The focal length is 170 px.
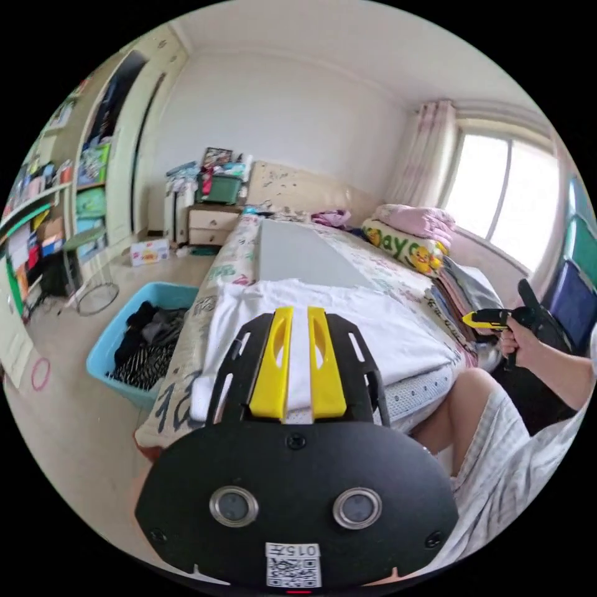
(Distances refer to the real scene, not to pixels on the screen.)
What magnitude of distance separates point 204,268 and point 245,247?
0.914m

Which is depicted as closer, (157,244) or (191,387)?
(191,387)

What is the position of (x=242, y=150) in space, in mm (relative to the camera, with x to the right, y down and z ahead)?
(-705, -1836, 1544)

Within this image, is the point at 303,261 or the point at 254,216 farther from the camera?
the point at 254,216

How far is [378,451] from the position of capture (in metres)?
0.040

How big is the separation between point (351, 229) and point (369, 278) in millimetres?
1575

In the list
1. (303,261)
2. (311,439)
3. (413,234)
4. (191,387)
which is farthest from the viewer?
(413,234)

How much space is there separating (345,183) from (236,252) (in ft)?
7.055

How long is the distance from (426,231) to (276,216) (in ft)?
4.496

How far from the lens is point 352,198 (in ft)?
6.996

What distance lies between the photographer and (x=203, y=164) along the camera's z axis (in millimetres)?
1417

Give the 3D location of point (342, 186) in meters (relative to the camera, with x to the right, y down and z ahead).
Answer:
(0.569, -1.589, 2.032)

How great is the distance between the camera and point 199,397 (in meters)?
0.187

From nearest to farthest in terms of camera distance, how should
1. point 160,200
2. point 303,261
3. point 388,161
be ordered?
point 303,261 → point 160,200 → point 388,161

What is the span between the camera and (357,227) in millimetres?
2177

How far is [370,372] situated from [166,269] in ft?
5.793

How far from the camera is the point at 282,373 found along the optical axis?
7.4 cm

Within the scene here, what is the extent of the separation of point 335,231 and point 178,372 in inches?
72.36

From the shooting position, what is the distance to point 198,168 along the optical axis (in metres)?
1.342

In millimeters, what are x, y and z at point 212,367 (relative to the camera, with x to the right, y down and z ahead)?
(-133, 97, 232)

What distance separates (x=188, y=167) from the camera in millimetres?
1288

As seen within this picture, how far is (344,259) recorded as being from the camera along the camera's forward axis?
87.3 centimetres
